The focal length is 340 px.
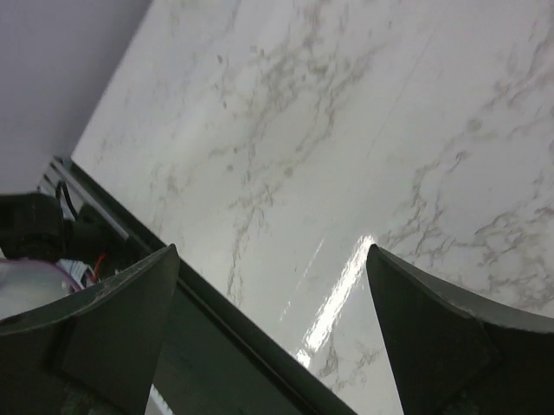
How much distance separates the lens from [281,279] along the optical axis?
372mm

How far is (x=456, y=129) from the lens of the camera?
1.037 ft

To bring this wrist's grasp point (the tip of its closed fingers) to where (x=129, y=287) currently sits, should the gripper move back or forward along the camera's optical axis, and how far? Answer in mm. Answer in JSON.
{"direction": "back", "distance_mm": 48}

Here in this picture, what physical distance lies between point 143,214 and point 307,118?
29.6 cm

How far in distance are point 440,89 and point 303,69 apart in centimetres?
17.2

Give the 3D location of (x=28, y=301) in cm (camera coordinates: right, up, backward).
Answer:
(-47.2, -17.8, -63.9)

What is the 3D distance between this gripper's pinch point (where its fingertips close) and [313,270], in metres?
0.215

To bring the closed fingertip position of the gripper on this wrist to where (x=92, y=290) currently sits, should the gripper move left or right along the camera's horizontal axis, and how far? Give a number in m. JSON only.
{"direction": "left", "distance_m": 0.051}

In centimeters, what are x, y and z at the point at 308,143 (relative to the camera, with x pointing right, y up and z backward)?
(3.9, 7.6, -39.9)

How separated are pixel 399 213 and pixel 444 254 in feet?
0.180

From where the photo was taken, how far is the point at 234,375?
369mm

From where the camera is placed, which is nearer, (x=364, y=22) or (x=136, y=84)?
(x=364, y=22)

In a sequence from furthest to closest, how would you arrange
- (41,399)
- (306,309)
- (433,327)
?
1. (306,309)
2. (433,327)
3. (41,399)

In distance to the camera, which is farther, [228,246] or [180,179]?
[180,179]

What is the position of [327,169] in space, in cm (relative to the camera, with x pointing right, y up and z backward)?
(5.8, 4.4, -37.7)

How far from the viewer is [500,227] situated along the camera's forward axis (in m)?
0.278

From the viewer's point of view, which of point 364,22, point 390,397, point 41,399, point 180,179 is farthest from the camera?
point 180,179

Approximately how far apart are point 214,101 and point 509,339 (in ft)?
1.645

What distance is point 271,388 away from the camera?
0.344 meters

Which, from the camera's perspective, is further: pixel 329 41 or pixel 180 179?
pixel 180 179

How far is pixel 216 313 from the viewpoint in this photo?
0.407 meters

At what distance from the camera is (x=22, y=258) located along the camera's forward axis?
43.6 cm

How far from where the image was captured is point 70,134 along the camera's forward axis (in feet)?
2.428

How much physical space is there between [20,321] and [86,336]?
14 mm

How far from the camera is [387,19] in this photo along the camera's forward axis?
0.386 m

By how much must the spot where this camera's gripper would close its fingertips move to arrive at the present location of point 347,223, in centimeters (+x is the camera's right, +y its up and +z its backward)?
(7.6, 0.5, -20.0)

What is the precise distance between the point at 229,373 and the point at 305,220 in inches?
7.48
